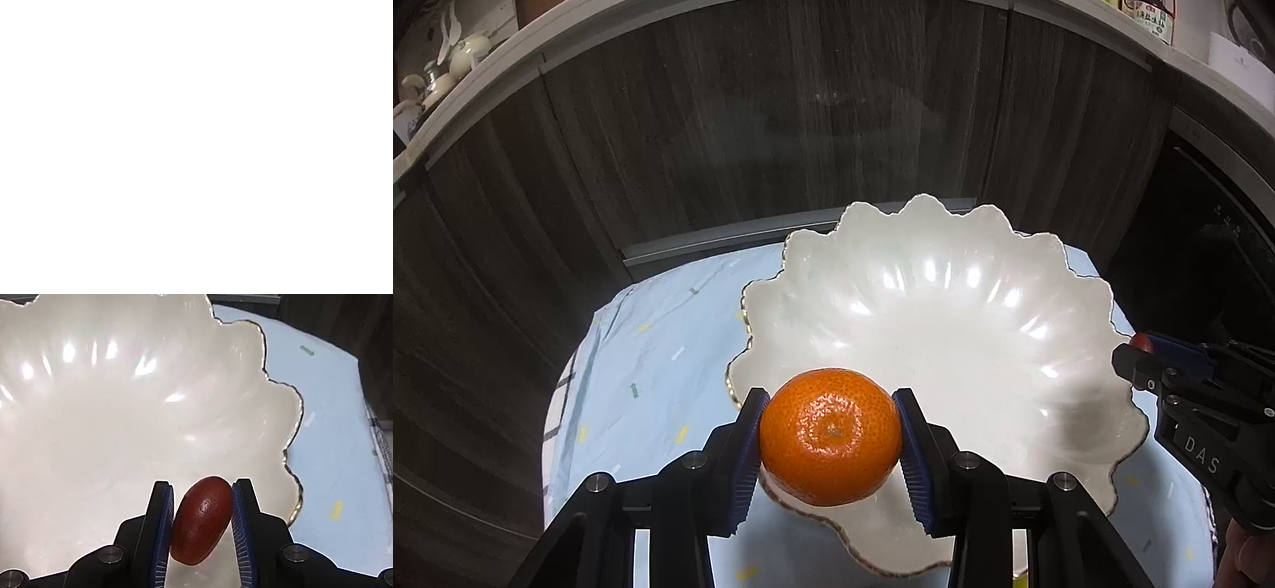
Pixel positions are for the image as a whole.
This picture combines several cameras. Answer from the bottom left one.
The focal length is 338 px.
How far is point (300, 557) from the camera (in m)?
0.071
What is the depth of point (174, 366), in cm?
26.1
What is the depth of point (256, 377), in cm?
21.7
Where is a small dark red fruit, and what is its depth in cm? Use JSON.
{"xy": [200, 519], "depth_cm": 10.6}
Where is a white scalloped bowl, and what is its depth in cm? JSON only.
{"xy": [86, 409], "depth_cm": 25.7}
